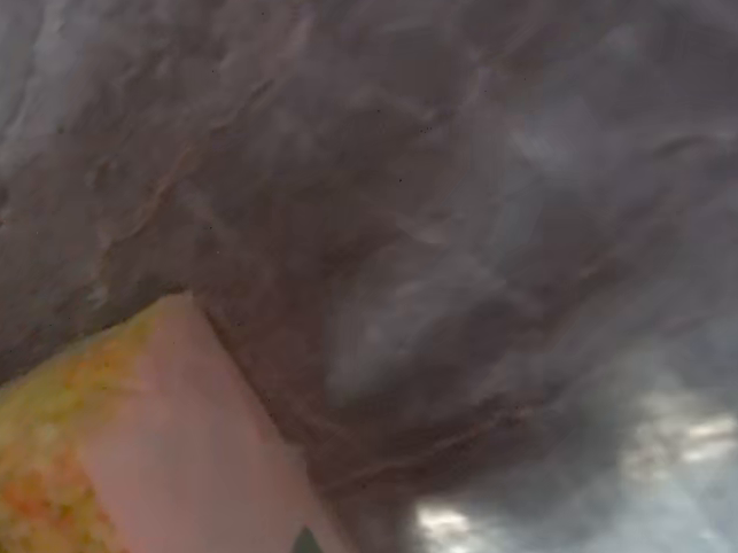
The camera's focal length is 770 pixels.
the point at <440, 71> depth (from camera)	10.9 centimetres.
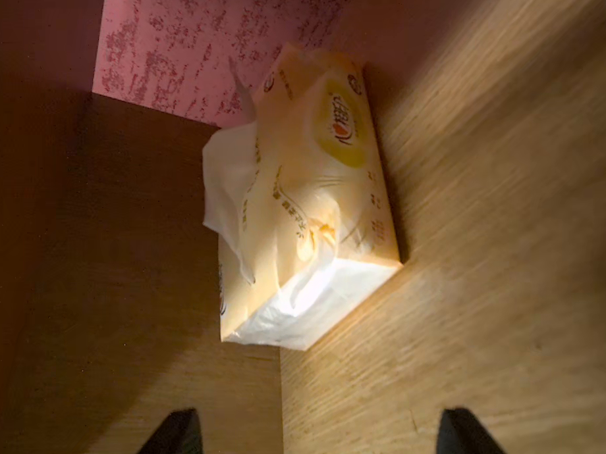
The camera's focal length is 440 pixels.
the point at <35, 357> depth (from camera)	23.1 centimetres.
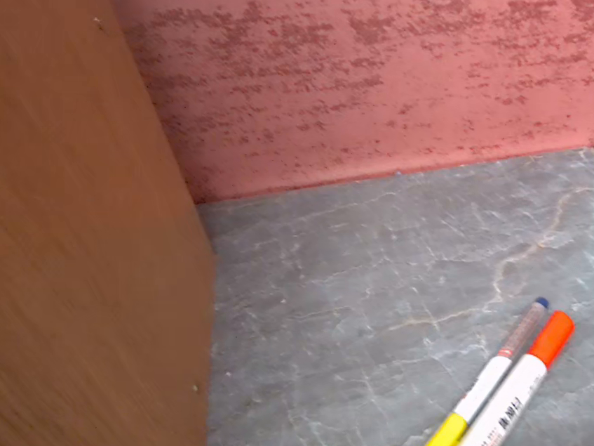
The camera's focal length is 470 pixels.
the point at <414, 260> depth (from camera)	34.6 centimetres.
